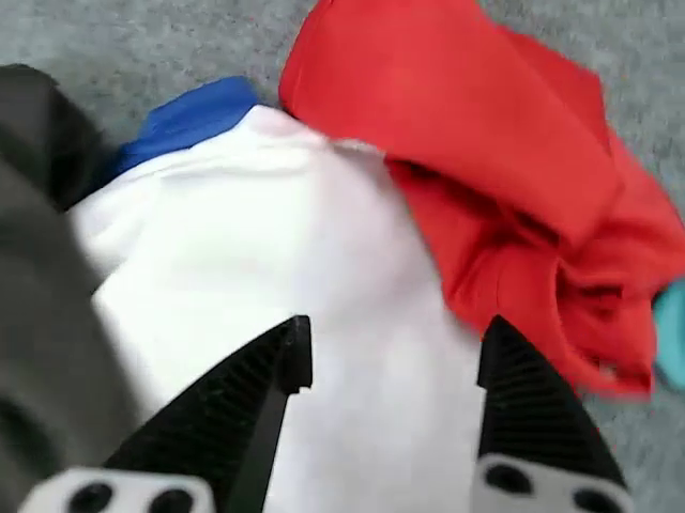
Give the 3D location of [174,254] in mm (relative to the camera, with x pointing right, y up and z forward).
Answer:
(-66, -2, 207)

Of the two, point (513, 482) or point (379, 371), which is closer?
point (513, 482)

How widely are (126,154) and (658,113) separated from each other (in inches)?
10.03

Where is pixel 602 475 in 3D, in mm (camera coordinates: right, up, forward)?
(44, -36, 78)

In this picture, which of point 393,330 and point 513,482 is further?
point 393,330

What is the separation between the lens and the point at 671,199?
0.24m

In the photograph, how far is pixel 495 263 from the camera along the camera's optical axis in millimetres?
202

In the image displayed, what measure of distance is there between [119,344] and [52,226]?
56 millimetres

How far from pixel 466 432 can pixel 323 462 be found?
0.216 feet

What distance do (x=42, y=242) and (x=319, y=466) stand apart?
150 millimetres

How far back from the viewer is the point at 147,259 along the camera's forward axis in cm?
20.6

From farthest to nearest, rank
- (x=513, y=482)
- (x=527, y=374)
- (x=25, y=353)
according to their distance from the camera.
1. (x=25, y=353)
2. (x=527, y=374)
3. (x=513, y=482)

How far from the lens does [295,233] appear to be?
0.21 m

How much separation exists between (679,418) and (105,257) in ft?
0.92

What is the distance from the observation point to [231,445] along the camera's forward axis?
87 millimetres

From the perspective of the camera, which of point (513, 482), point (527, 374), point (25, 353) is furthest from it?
point (25, 353)

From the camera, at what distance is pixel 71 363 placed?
0.654 ft

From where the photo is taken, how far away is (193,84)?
214 mm

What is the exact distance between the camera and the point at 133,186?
20.5 centimetres

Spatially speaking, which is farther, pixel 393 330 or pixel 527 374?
pixel 393 330

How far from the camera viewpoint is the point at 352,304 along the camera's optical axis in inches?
8.49

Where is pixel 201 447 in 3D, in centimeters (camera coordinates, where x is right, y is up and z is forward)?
(-2.3, -3.5, 8.6)

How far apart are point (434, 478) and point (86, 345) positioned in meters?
0.16
